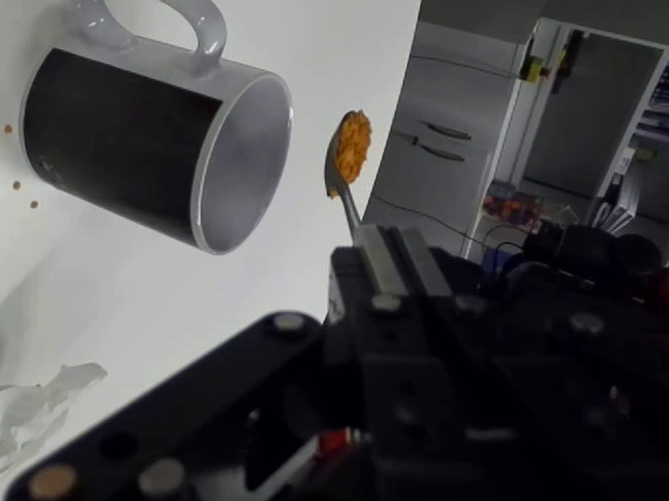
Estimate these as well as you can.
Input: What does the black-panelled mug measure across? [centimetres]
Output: Around 12.3 cm, I'd say.
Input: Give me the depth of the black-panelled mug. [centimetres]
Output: I'd say 28.6 cm.
